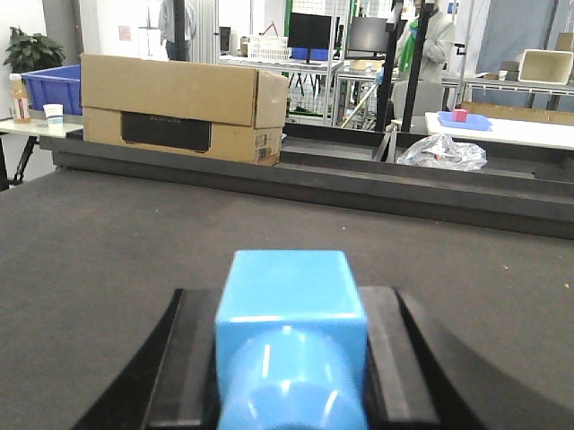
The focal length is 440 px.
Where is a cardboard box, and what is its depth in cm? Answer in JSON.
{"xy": [221, 112], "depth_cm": 102.5}
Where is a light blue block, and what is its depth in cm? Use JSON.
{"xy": [291, 318], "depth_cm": 8.7}
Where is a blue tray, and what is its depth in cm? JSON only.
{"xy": [479, 123], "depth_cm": 209.4}
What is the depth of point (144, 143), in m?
1.098
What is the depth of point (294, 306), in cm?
9.1
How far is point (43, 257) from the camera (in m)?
0.740
